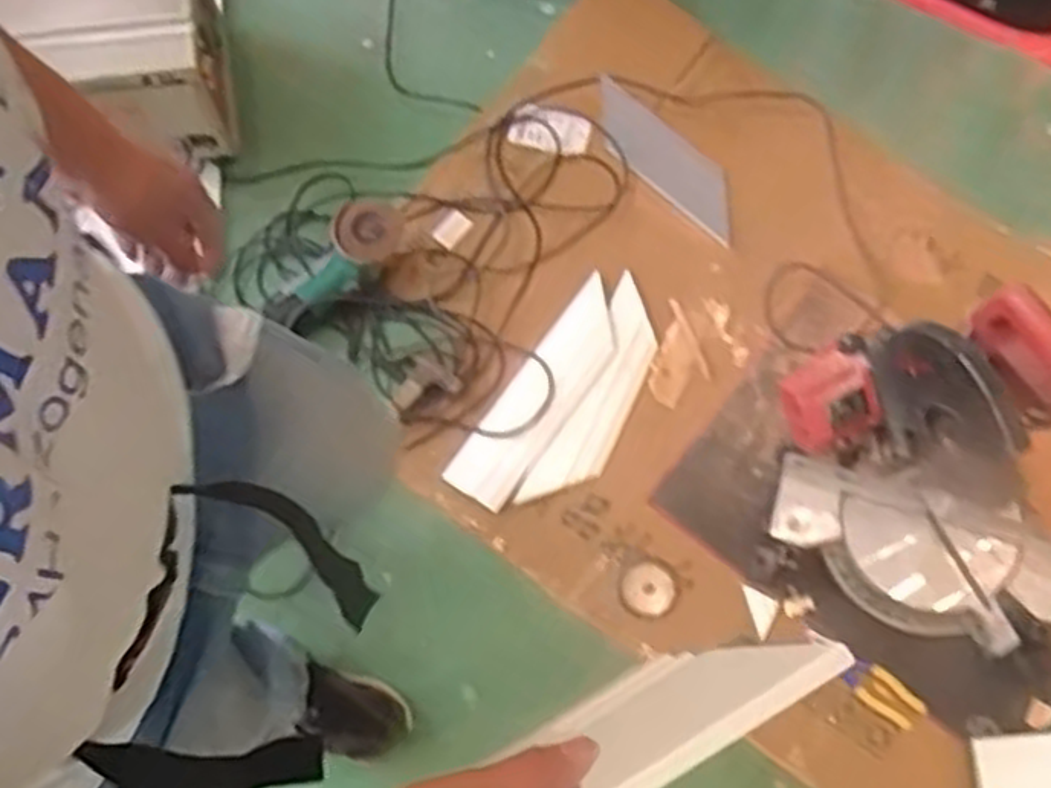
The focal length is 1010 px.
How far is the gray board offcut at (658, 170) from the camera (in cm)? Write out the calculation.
Endpoints: (603, 77), (728, 245)
True size ≈ 35.7 cm
Size in the image = √((728 − 603)² + (245 − 77)²) = 209 px
Depth = focal length × true size ÷ size in the image = 1010 × 35.7 ÷ 209 = 172.5 cm
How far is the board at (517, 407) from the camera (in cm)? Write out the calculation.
Endpoints: (604, 285), (452, 488)
True size ≈ 39.7 cm
Size in the image = √((604 − 452)² + (488 − 285)²) = 254 px
Depth = focal length × true size ÷ size in the image = 1010 × 39.7 ÷ 254 = 157.9 cm
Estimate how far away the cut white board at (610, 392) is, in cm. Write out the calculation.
Endpoints: (631, 274), (518, 506)
True size ≈ 40.8 cm
Size in the image = √((631 − 518)² + (506 − 274)²) = 258 px
Depth = focal length × true size ÷ size in the image = 1010 × 40.8 ÷ 258 = 159.7 cm
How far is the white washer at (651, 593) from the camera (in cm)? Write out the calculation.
Endpoints: (618, 590), (678, 590)
True size ≈ 9.0 cm
Size in the image = 678 − 618 = 60 px
Depth = focal length × true size ÷ size in the image = 1010 × 9.0 ÷ 60 = 151.5 cm
